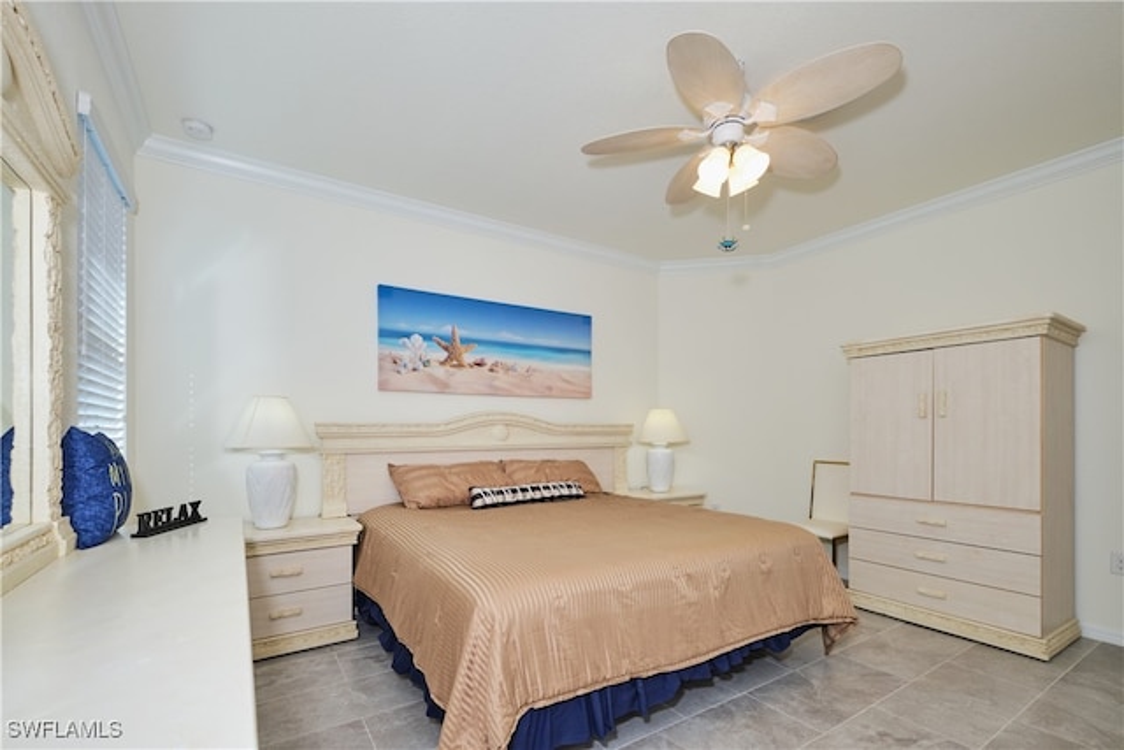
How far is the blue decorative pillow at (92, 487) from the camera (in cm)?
163.3
